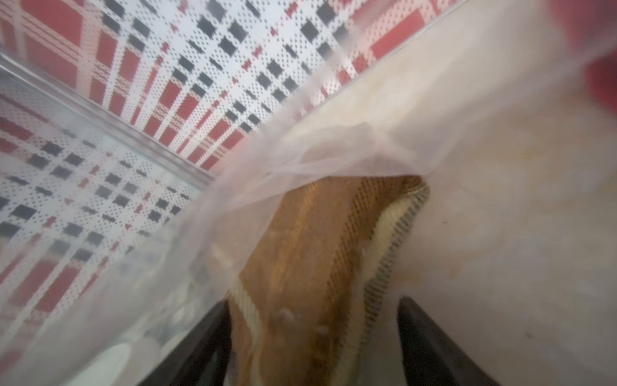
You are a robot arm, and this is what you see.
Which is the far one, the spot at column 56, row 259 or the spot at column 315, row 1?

the spot at column 56, row 259

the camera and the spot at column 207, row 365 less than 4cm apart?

nope

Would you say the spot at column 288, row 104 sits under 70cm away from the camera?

yep

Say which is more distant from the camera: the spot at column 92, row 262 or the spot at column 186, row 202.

the spot at column 186, row 202

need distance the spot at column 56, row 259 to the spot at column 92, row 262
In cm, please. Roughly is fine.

5cm

